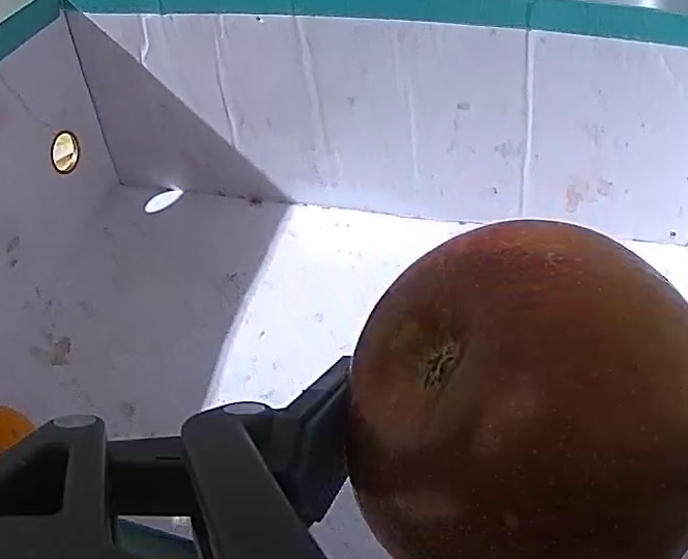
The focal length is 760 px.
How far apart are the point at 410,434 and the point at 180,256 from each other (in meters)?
0.251

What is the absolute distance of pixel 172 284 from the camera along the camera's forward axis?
32.6 cm

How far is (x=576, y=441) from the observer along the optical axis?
3.62 inches

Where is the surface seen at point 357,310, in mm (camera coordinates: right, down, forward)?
(5, 12, 303)

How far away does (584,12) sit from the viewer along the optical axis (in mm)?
245

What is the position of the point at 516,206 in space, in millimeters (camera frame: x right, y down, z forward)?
(71, -30, 314)

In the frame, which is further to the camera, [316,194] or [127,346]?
[316,194]

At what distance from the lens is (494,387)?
96 millimetres

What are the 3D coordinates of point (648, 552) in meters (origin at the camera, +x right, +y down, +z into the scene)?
(0.040, 0.039, 0.096)

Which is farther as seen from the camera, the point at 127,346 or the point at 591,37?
the point at 127,346

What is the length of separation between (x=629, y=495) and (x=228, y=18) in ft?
0.826

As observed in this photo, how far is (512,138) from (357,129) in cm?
6.3

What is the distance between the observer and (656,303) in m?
0.100

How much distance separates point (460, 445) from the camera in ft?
0.319

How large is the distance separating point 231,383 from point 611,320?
206 mm

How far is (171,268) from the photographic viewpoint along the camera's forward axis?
1.095 ft

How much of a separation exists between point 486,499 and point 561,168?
22.1 centimetres

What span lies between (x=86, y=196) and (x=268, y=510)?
0.311m

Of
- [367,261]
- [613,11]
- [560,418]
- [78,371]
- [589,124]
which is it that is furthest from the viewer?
[367,261]

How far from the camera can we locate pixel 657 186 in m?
0.284

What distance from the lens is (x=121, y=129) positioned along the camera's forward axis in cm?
35.2

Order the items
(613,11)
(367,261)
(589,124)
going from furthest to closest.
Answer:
(367,261)
(589,124)
(613,11)

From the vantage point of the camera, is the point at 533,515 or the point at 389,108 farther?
the point at 389,108
